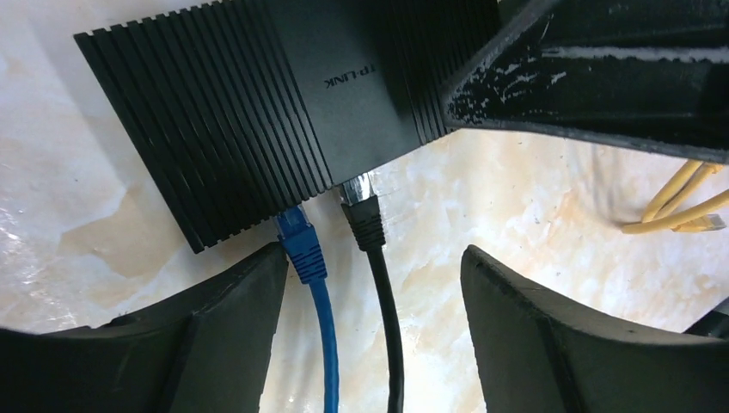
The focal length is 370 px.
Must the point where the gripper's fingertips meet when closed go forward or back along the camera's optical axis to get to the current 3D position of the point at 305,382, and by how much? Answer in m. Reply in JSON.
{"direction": "forward", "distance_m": 0.024}

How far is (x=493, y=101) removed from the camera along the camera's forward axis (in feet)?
0.37

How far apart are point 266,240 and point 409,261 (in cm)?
7.2

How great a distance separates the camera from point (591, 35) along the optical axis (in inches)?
3.59

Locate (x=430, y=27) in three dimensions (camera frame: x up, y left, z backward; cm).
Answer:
(6.4, -2.1, -13.3)

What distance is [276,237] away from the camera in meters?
0.15

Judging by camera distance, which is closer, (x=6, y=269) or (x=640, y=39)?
(x=640, y=39)

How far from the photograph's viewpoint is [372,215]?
14.7 cm

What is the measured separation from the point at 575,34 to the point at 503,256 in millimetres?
144

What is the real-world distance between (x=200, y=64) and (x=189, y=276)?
0.256ft

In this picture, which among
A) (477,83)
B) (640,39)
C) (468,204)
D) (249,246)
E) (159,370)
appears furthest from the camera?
(468,204)

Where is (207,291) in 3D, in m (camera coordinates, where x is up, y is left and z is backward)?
(-0.022, 0.042, -0.095)

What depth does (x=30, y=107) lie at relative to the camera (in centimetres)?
11.1

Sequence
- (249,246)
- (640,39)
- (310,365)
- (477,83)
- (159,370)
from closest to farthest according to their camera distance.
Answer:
1. (159,370)
2. (640,39)
3. (477,83)
4. (249,246)
5. (310,365)

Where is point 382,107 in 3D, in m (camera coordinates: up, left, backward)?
(0.035, -0.004, -0.131)

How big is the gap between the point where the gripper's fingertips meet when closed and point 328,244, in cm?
2.4

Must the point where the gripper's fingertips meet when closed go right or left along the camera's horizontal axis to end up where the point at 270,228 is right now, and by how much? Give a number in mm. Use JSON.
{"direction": "left", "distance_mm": 41}

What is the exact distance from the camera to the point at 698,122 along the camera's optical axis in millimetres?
87

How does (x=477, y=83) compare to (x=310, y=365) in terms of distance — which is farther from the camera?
(x=310, y=365)

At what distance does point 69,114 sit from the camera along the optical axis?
0.378 ft

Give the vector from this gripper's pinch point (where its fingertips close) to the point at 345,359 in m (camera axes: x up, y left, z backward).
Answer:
(-0.055, 0.012, -0.031)

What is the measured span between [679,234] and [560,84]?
0.29 m

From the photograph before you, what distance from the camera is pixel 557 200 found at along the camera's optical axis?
22.6cm

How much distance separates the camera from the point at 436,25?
134mm

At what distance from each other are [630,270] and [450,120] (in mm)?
244

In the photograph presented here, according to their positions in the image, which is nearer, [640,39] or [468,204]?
[640,39]

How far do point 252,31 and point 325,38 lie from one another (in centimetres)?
2.3
